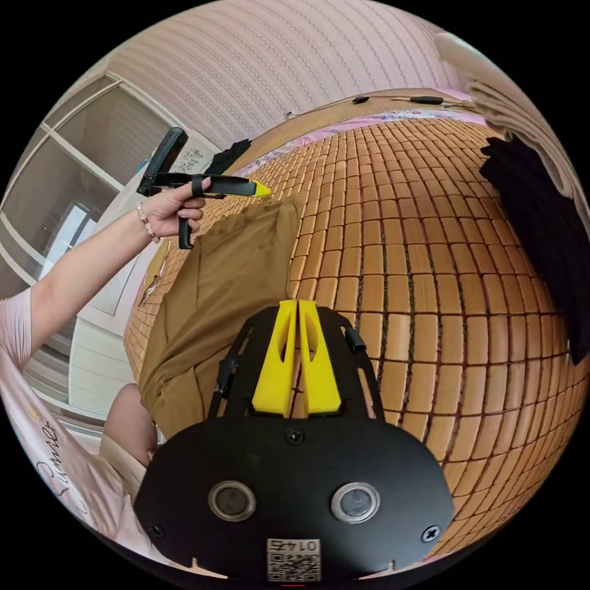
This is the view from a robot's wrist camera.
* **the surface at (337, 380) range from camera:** 6.6 centimeters
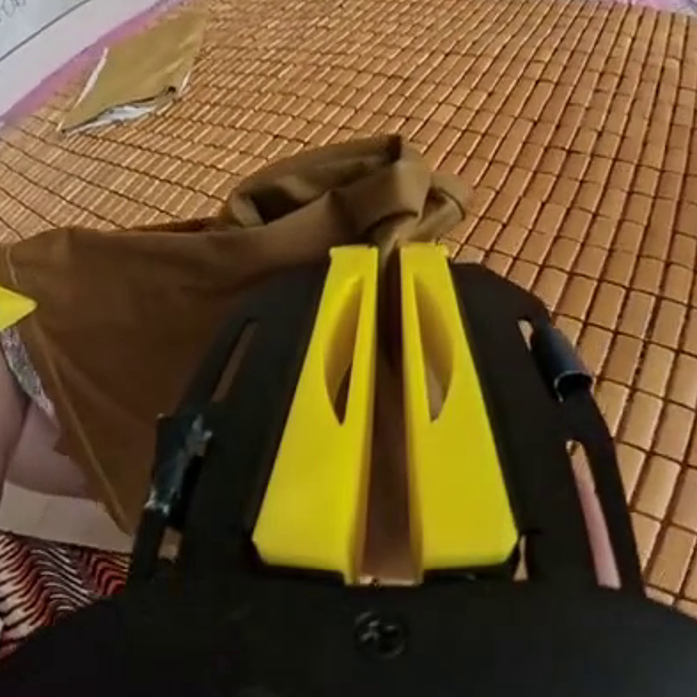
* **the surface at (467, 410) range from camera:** 7.8 centimeters
